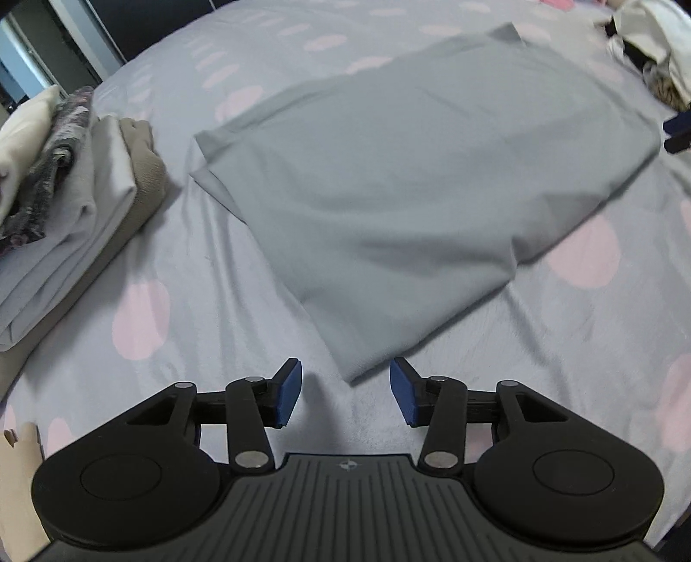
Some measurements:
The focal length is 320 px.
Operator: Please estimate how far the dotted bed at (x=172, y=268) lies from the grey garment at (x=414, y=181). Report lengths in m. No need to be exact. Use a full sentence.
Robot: distance from the dotted bed at (x=172, y=268) to the grey garment at (x=414, y=181) is roughly 0.20 metres
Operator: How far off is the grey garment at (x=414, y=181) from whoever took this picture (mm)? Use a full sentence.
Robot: Along the camera's viewing axis, the grey garment at (x=414, y=181) is 213 millimetres out.
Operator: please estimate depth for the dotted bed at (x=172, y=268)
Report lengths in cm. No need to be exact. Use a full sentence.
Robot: From where the picture was taken, the dotted bed at (x=172, y=268) is about 24 centimetres away.
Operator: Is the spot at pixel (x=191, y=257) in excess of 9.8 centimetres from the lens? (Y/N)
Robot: Y.
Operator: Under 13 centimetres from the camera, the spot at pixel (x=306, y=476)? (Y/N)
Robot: Y.
